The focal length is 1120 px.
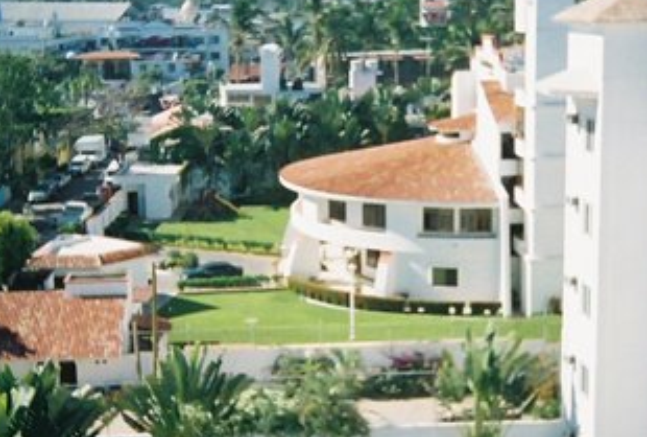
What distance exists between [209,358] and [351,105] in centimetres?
4235

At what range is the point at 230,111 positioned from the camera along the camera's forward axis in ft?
241

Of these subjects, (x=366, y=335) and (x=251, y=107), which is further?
(x=251, y=107)

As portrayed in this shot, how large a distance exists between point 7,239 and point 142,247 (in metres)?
5.87

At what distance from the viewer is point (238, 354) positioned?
1390 inches

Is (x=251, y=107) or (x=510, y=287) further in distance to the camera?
(x=251, y=107)

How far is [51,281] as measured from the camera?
46.5 metres

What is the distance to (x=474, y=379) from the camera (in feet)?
96.1

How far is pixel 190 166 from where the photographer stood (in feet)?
226

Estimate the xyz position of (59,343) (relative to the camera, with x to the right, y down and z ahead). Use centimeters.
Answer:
(-828, 393, 3503)

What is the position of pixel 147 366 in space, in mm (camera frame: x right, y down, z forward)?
(-5622, 4721, 35605)

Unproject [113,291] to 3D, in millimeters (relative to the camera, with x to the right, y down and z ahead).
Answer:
(-7478, 2604, 39810)

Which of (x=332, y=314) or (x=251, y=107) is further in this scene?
(x=251, y=107)

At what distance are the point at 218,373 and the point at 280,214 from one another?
38.4 m

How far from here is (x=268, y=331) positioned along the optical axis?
1569 inches

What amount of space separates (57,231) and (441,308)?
82.1 feet

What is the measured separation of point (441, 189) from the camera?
44.3 m

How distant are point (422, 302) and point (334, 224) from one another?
16.9 feet

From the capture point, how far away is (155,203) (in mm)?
65102

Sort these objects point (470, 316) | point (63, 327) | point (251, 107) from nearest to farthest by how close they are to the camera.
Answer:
point (63, 327)
point (470, 316)
point (251, 107)

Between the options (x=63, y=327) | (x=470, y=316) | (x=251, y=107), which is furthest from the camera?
(x=251, y=107)

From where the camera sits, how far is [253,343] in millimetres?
36702

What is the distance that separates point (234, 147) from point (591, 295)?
43.9m
